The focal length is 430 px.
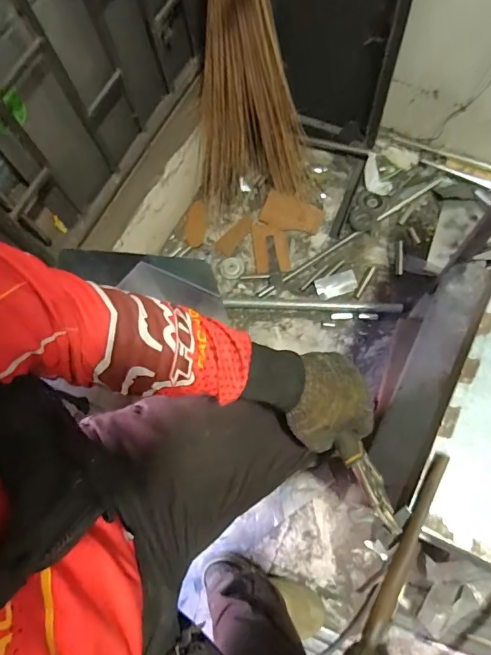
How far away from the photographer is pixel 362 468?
43.6 centimetres

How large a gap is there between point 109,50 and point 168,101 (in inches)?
7.26

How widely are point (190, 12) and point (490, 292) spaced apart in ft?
2.917

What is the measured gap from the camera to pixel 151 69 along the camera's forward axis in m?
0.961

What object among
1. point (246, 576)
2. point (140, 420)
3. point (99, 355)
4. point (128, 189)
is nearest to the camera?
point (99, 355)

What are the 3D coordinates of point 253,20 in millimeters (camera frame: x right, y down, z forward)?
(27, -603, 900)

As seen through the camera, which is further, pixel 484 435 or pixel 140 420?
pixel 140 420

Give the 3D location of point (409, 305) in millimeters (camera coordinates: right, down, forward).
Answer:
(413, -48, 1013)

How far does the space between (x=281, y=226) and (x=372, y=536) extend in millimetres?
777

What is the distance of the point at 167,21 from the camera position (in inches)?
37.21

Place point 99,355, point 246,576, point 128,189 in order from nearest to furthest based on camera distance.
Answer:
point 99,355
point 246,576
point 128,189

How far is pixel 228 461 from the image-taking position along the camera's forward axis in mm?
503

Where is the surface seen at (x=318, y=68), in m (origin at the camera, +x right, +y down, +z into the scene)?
(0.181, -0.591, 1.018)

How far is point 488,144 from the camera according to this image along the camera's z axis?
107.8 cm

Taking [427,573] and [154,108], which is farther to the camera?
[154,108]

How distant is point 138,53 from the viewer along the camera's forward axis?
921 mm

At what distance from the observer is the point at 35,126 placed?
2.688ft

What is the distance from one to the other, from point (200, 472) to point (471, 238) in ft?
2.402

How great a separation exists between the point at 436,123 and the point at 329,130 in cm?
28.1

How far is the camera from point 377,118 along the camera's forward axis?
3.582 ft

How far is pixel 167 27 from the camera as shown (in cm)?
95.7

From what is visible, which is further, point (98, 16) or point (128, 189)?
point (128, 189)

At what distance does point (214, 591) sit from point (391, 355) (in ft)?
2.046
